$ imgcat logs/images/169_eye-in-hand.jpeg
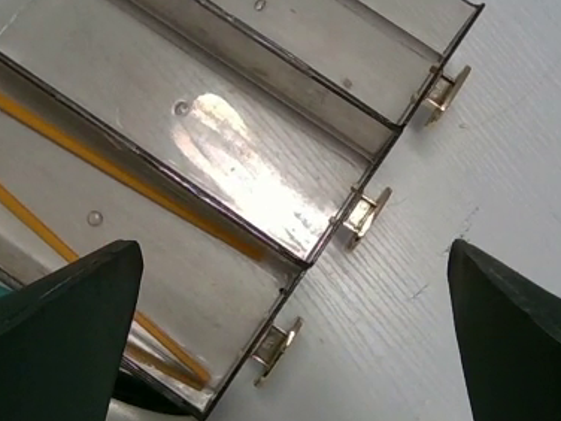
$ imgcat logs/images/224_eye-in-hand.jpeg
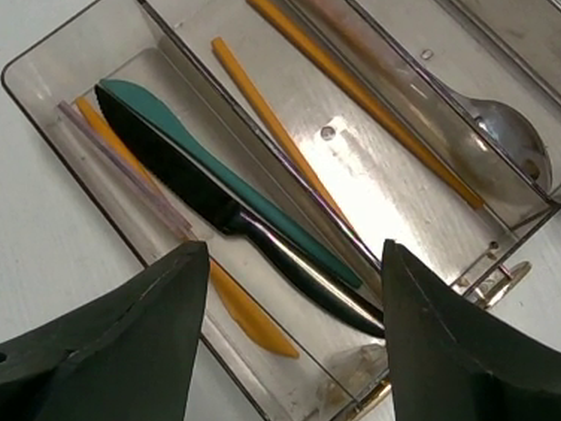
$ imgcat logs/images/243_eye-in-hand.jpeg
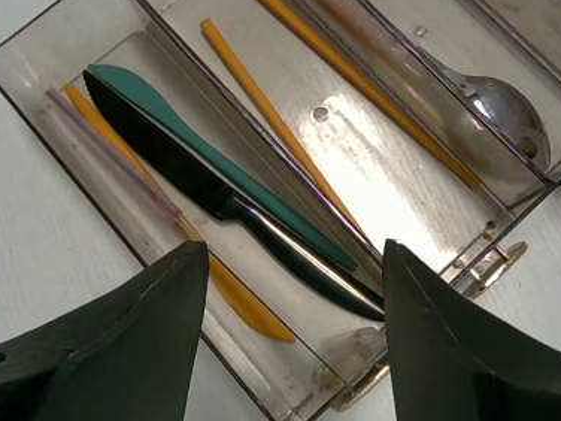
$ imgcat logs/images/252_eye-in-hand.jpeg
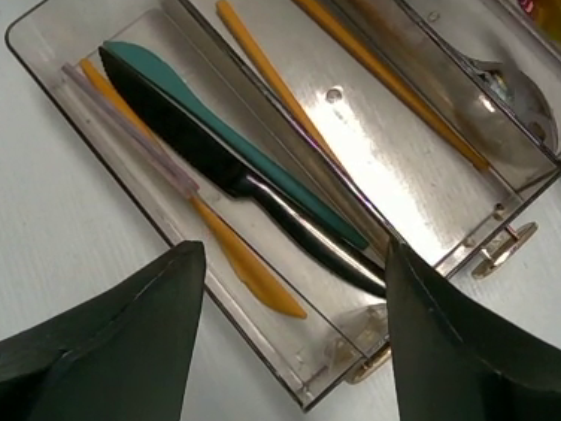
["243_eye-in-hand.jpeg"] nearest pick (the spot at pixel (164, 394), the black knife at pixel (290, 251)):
the spot at pixel (164, 394)
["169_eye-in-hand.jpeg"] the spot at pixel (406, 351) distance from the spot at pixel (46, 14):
28.4 centimetres
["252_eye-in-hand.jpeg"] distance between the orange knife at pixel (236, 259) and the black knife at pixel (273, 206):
3.4 centimetres
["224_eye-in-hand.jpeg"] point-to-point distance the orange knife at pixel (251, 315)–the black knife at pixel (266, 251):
3.5 centimetres
